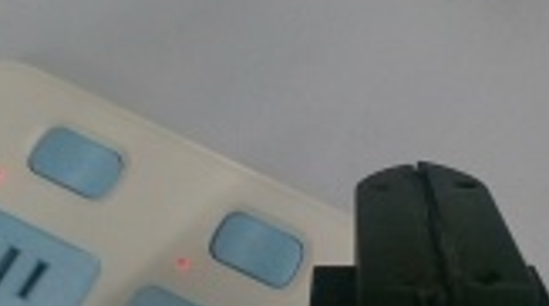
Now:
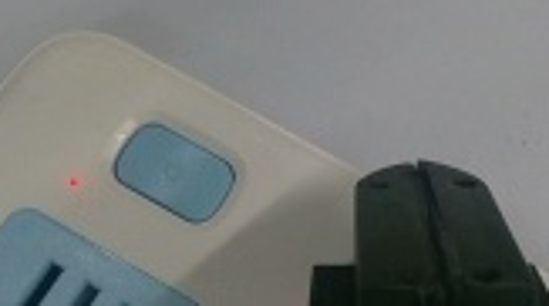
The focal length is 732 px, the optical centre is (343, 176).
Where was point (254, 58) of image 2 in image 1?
[146, 79]
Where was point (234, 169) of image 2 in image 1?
[122, 159]
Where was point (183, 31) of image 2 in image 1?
[88, 60]
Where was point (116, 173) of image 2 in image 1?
[30, 165]
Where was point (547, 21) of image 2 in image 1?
[383, 40]
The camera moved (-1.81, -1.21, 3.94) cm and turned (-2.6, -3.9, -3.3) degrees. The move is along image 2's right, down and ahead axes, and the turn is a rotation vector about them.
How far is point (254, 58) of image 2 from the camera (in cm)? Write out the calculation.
Same point in image 1: (146, 79)
Lens distortion: small
With the camera's turn undone = (146, 79) rotated by (2.6, 3.9, 3.3) degrees = (204, 37)
Shift in x = 204 - 254 = -50 px
Pixels from centre = 204 - 343 = -139 px
Depth = (focal length · move right - pixels from centre · move ahead) / shift = (732 · (-1.81) - (-139) · 3.94) / (-50) = (-1324.92 - (-547.66)) / (-50) = -777.26 / (-50) = 15.5 cm
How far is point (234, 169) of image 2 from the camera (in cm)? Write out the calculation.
Same point in image 1: (122, 159)
Lens distortion: small
With the camera's turn undone = (122, 159) rotated by (2.6, 3.9, 3.3) degrees = (177, 115)
Shift in x = 177 - 234 = -57 px
Pixels from centre = 177 - 343 = -166 px
Depth = (focal length · move right - pixels from centre · move ahead) / shift = (732 · (-1.81) - (-166) · 3.94) / (-57) = (-1324.92 - (-654.04)) / (-57) = -670.88 / (-57) = 11.8 cm
